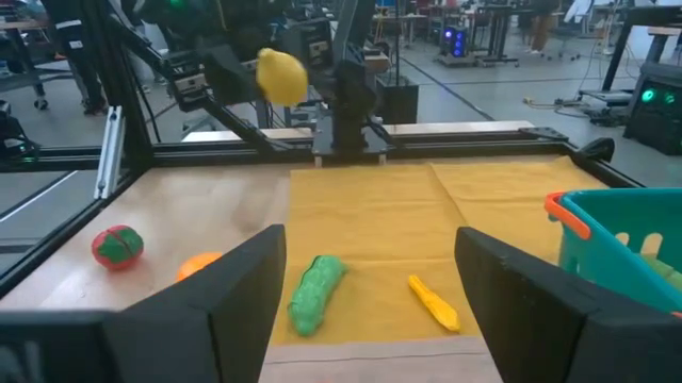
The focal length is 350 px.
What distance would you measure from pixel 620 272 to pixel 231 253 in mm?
236

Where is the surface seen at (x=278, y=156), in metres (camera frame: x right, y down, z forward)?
(-0.103, -0.054, 0.586)

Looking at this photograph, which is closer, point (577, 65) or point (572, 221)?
point (572, 221)

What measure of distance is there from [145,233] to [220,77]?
0.687ft

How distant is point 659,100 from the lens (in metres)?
2.616

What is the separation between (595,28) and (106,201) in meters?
5.657

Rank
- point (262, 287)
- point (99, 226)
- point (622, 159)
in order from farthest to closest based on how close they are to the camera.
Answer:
point (622, 159) → point (99, 226) → point (262, 287)

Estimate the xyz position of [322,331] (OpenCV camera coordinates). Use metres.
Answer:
(-0.014, 0.116, 0.281)

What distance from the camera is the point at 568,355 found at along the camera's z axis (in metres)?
0.062

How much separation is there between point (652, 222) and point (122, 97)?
671 mm

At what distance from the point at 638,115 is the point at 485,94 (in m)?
1.418

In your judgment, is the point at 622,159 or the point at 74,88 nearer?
the point at 622,159

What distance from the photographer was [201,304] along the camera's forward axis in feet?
0.198

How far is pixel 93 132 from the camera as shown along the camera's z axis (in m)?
2.948

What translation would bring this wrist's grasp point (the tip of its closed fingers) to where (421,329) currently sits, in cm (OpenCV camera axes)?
(5.5, 9.5, 17.0)

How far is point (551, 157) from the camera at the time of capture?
1.840 feet

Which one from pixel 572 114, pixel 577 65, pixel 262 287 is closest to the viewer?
pixel 262 287

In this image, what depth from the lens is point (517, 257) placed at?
8.2 cm

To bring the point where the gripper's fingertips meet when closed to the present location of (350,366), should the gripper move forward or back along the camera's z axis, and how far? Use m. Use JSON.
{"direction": "forward", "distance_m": 0.143}

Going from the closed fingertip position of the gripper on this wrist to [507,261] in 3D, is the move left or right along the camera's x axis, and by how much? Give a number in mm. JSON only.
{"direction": "right", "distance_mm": 29}

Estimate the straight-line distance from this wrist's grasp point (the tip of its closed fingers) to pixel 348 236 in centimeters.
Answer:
28.8

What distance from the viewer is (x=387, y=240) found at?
0.386 meters

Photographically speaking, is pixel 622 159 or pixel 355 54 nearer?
pixel 355 54

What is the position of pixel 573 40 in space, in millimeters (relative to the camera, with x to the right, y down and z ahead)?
(3019, -1912, 4430)

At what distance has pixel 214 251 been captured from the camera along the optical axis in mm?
382

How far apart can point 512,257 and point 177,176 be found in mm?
563

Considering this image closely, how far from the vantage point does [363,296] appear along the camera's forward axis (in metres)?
0.314
